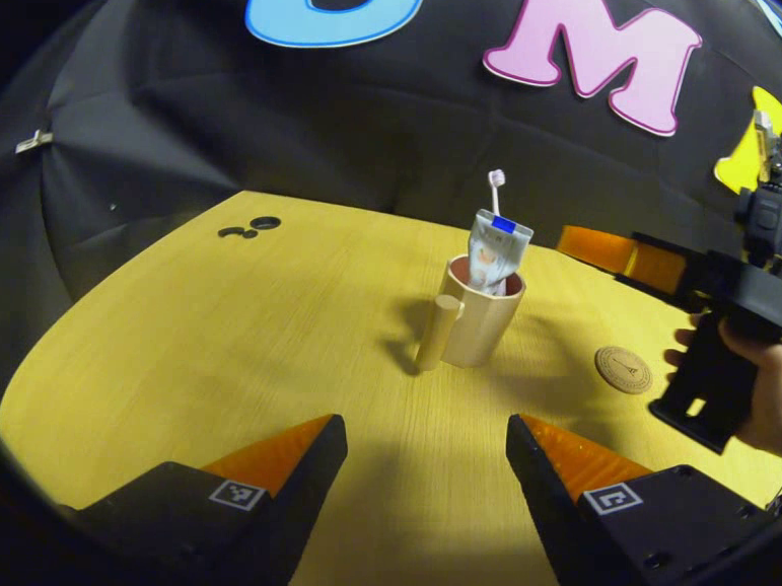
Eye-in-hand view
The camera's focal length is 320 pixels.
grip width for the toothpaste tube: 4.6 centimetres
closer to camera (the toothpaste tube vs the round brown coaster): the toothpaste tube
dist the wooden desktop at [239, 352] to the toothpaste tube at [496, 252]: 26.2 centimetres
